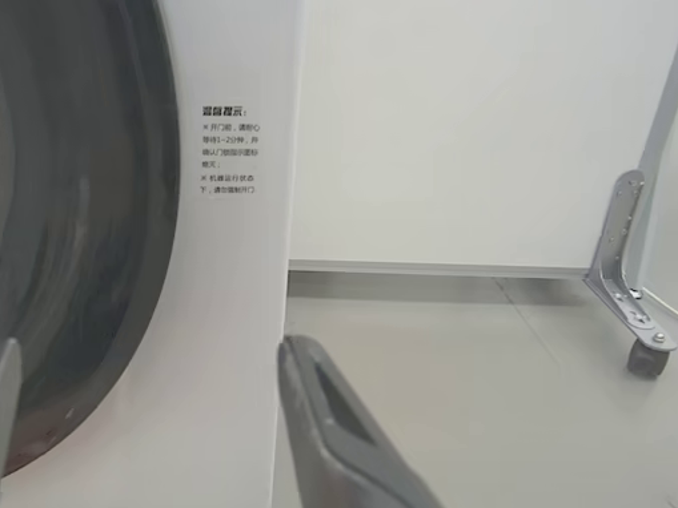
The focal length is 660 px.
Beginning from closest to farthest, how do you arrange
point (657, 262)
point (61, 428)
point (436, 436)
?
point (61, 428), point (436, 436), point (657, 262)

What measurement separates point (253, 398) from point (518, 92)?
704 millimetres

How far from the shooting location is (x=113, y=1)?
0.972ft

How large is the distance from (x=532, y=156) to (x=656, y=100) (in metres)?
0.169

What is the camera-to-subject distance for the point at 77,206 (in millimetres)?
334

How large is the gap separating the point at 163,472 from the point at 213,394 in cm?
7.9

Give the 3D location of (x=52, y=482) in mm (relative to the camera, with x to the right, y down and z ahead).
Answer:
(-202, 163, 428)

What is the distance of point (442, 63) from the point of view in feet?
3.143

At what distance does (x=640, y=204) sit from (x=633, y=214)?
17 millimetres

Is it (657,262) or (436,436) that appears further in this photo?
(657,262)

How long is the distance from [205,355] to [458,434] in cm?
54.3

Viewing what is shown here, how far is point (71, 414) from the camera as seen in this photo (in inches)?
14.75

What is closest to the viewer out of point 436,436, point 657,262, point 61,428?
point 61,428

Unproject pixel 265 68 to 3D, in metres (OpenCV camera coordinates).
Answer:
(-0.038, -0.094, 0.347)

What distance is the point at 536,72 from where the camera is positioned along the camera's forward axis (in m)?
0.988

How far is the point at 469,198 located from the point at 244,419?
0.686 metres

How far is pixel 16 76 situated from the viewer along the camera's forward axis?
12.13 inches

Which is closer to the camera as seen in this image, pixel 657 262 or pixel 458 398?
pixel 458 398

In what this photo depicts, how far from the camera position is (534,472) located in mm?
823

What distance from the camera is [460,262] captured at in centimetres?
109.5

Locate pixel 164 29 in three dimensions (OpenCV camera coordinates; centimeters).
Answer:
(-8.2, -10.6, 31.5)

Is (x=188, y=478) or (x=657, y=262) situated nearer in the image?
(x=188, y=478)

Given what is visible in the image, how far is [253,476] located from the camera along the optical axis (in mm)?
460
